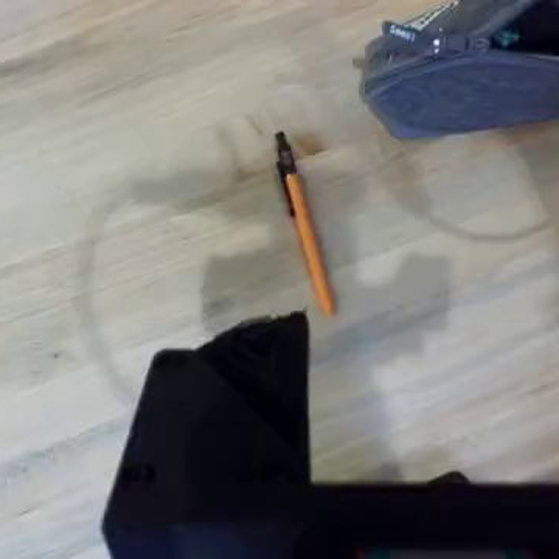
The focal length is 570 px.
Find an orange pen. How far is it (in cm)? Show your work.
Pixel: (303, 241)
Edges: (277, 134), (328, 313)
Apparent size = sqrt((328 - 277)^2 + (313 - 134)^2) = 186 px
Actual size ≈ 14.3 cm
Depth = focal length * actual size / apparent size = 570 * 14.3 / 186 = 43.8 cm
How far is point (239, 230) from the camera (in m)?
0.439
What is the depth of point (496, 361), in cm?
47.5
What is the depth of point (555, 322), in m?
0.479
